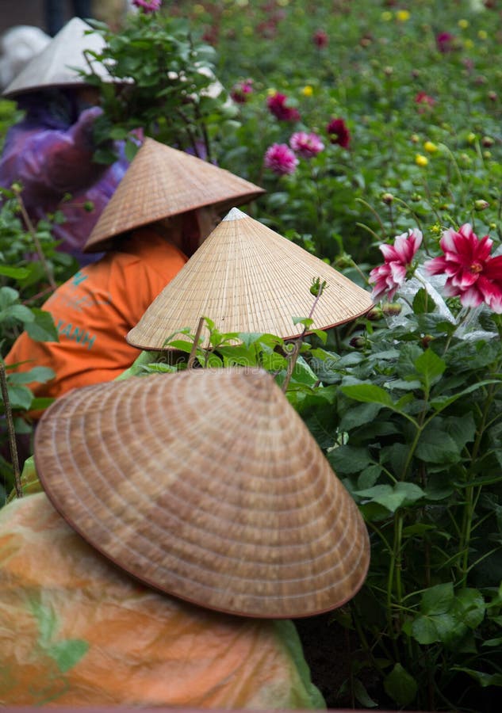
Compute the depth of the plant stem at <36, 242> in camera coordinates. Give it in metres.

3.166 metres

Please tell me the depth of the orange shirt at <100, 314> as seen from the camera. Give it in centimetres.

279.3 centimetres

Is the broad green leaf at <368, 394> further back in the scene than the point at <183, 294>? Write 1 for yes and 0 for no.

0

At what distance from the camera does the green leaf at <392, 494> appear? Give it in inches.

69.0 inches

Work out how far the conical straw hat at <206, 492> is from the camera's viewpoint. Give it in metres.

1.632 metres

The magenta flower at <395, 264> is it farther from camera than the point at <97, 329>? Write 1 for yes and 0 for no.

0

